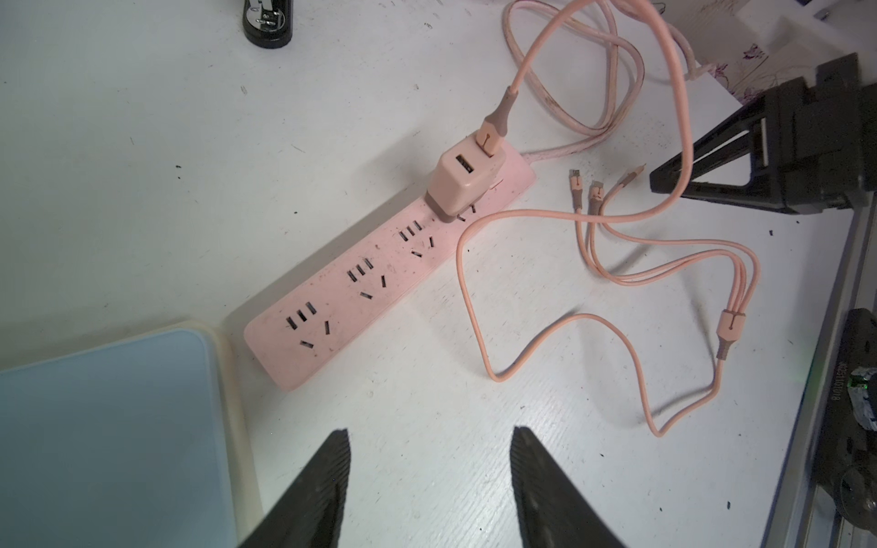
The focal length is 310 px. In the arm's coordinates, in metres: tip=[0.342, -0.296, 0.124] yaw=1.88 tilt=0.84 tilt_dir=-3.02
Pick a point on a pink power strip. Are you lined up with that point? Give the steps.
Pink power strip: pixel (380, 271)
Where the gripper would land, going straight down: (397, 415)
Offset right in the picture: about -0.017 m
Offset up in the picture: about 0.081 m
Picture right, in the arm's axes = (cos(yaw), sin(yaw)) = (cos(1.88), sin(1.88)) = (-0.304, 0.953)
Picture up, in the arm's axes = (-sin(yaw), cos(yaw)) = (-0.953, -0.304)
Move = offset right * picture right + offset up * picture up = -0.017 * (-0.304, 0.953) + 0.081 * (-0.953, -0.304) = (-0.072, -0.041) m
Goal = tip + move = (0.342, -0.296) + (-0.072, -0.041) = (0.270, -0.337) m
Length of the move = sqrt((-0.072)^2 + (-0.041)^2) = 0.083 m
Lined up (within 0.02 m)? 0.083 >= 0.02, so no
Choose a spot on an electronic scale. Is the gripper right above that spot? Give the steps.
Electronic scale: pixel (110, 426)
Where the gripper would land, going straight down: (397, 415)
Offset right in the picture: about -0.133 m
Offset up in the picture: about 0.000 m
Picture right, in the arm's axes = (cos(yaw), sin(yaw)) = (cos(1.88), sin(1.88)) = (-0.304, 0.953)
Picture up, in the arm's axes = (-sin(yaw), cos(yaw)) = (-0.953, -0.304)
Move = offset right * picture right + offset up * picture up = -0.133 * (-0.304, 0.953) + 0.000 * (-0.953, -0.304) = (0.040, -0.127) m
Goal = tip + move = (0.342, -0.296) + (0.040, -0.127) = (0.382, -0.423) m
Length of the move = sqrt(0.040^2 + (-0.127)^2) = 0.133 m
Lined up (within 0.02 m)? 0.133 >= 0.02, so no
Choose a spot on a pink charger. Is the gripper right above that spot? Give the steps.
Pink charger: pixel (467, 182)
Where the gripper would land, going straight down: (397, 415)
Offset right in the picture: about 0.028 m
Offset up in the picture: about 0.119 m
Picture right, in the arm's axes = (cos(yaw), sin(yaw)) = (cos(1.88), sin(1.88)) = (-0.304, 0.953)
Picture up, in the arm's axes = (-sin(yaw), cos(yaw)) = (-0.953, -0.304)
Move = offset right * picture right + offset up * picture up = 0.028 * (-0.304, 0.953) + 0.119 * (-0.953, -0.304) = (-0.122, -0.009) m
Goal = tip + move = (0.342, -0.296) + (-0.122, -0.009) = (0.220, -0.305) m
Length of the move = sqrt((-0.122)^2 + (-0.009)^2) = 0.122 m
Lined up (within 0.02 m)? 0.122 >= 0.02, so no
